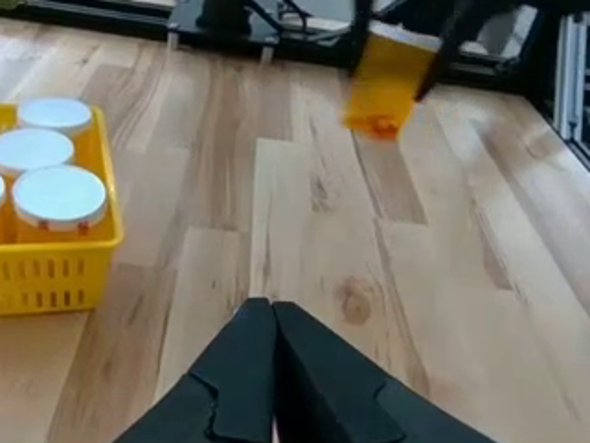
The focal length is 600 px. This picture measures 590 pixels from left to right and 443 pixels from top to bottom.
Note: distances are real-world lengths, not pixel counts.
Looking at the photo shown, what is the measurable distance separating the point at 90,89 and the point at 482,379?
41.3cm

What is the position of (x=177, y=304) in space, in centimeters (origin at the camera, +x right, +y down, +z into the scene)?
(-6.8, 4.7, 33.7)

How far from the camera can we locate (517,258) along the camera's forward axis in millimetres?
446

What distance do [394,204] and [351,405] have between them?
1.354ft

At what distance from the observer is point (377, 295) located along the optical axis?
0.380 meters

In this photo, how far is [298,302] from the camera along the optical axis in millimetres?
360

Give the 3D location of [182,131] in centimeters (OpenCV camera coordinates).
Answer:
(-9.7, -7.7, 50.6)

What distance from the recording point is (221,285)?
0.357m

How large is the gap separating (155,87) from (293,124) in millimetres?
140

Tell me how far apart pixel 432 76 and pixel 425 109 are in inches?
10.46

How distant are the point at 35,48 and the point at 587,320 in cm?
54.9

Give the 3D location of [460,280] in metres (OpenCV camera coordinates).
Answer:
(0.108, 0.039, 0.411)

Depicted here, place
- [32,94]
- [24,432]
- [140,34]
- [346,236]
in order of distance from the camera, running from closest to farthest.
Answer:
[24,432] → [346,236] → [32,94] → [140,34]

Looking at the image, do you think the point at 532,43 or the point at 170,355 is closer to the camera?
the point at 170,355

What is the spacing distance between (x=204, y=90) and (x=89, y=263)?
0.332 m

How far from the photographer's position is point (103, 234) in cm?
29.1

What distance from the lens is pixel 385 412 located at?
0.067 metres

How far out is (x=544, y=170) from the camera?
1.895 feet

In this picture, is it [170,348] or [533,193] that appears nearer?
[170,348]

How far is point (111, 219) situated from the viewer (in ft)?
0.955

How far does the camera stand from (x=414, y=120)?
616 mm

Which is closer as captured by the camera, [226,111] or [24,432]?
[24,432]

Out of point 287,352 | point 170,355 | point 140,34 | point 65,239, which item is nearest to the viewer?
point 287,352
